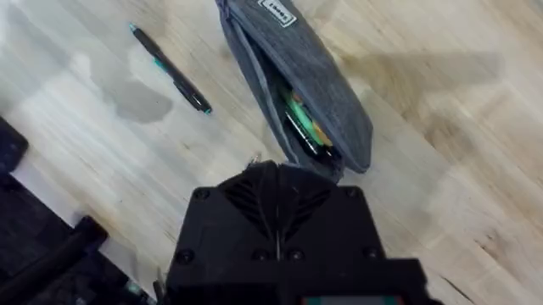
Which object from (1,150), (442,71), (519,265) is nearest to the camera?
(442,71)

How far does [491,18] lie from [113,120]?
1.497 feet

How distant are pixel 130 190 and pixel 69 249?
0.370 feet

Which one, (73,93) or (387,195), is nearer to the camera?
(387,195)

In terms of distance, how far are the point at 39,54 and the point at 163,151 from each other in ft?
0.69

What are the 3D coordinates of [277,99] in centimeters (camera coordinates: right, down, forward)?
(0.3, -4.7, 29.8)

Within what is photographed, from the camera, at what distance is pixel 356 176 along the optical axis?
375 millimetres

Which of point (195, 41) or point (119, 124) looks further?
point (119, 124)

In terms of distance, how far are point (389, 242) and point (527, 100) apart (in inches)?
8.53

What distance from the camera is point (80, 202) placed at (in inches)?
18.21

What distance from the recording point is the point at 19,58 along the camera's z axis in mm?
419

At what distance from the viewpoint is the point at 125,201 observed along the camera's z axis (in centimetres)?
44.7

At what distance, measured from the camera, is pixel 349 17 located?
13.09 inches

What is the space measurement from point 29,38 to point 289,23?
356 mm

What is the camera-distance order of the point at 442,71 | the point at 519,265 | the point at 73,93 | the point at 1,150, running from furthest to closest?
1. the point at 1,150
2. the point at 73,93
3. the point at 519,265
4. the point at 442,71

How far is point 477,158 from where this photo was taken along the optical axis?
1.128ft

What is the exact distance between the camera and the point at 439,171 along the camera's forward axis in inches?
13.96

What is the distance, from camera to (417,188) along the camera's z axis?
0.36 meters

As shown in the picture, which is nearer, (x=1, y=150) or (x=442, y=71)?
(x=442, y=71)

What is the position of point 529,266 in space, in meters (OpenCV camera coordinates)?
(0.298, 0.139, 0.362)

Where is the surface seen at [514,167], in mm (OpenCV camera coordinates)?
(262, 21, 339)

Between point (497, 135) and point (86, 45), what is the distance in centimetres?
50.0

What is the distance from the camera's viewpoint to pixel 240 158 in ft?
1.30
